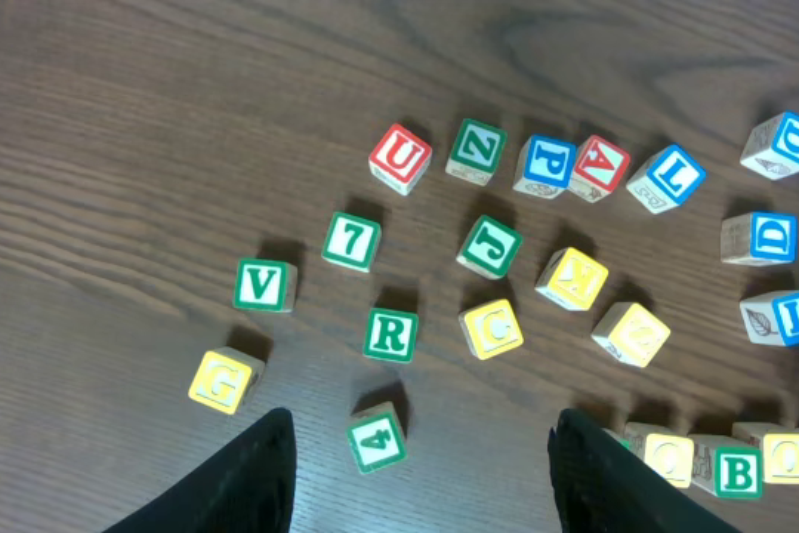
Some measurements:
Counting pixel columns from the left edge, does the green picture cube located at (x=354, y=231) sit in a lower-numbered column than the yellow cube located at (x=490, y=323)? yes
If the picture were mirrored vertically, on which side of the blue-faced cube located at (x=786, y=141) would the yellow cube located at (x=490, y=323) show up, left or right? left
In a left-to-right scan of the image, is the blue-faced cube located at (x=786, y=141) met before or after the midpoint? after
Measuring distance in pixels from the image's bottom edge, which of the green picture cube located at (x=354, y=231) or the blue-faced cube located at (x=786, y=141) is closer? the green picture cube
